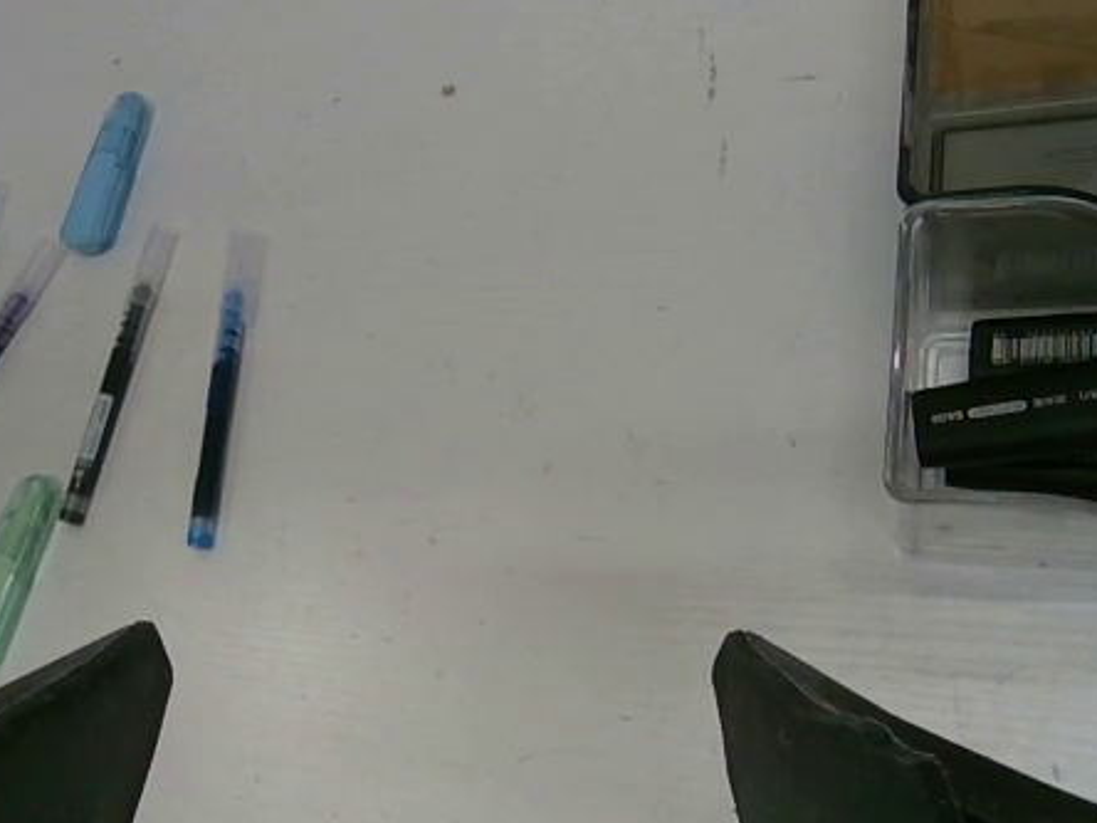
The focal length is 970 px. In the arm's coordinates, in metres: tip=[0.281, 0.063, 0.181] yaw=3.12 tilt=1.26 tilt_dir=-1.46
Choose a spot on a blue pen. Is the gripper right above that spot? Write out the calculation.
Blue pen: pixel (245, 248)
Going straight down, the gripper lands at: (669, 770)
Gap right in the picture ≈ -0.170 m
Gap up in the picture ≈ 0.231 m
Picture right, in the arm's axes = (cos(yaw), sin(yaw)) = (cos(3.12), sin(3.12)) = (-1.000, 0.022)
Picture up, in the arm's axes = (-sin(yaw), cos(yaw)) = (-0.022, -1.000)
Move = gap right · picture right + gap up · picture up = -0.170 · (-1.000, 0.022) + 0.231 · (-0.022, -1.000) = (0.165, -0.235) m
Goal = tip + move = (0.281, 0.063) + (0.165, -0.235) = (0.446, -0.172) m
Length of the move = √(0.165² + (-0.235)²) = 0.287 m
Lined up (within 0.02 m)? 0.287 ≥ 0.02, so no
